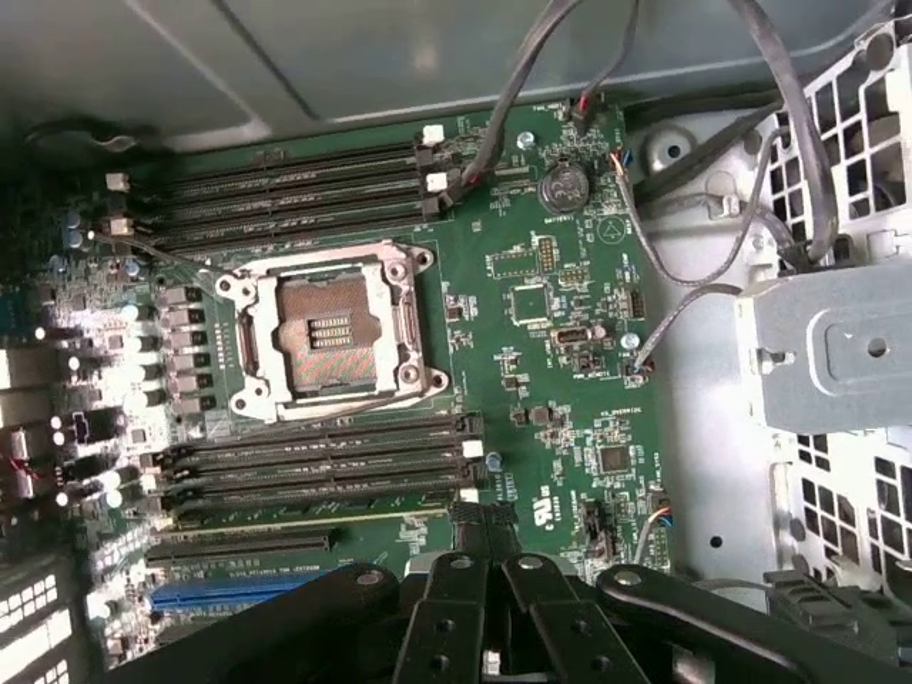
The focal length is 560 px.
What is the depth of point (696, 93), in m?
0.257
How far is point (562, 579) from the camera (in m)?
0.103
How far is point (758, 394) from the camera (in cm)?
17.3
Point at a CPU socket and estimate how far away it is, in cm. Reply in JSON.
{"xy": [328, 319], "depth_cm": 25.8}
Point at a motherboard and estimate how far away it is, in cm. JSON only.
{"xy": [308, 349], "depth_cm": 25.8}
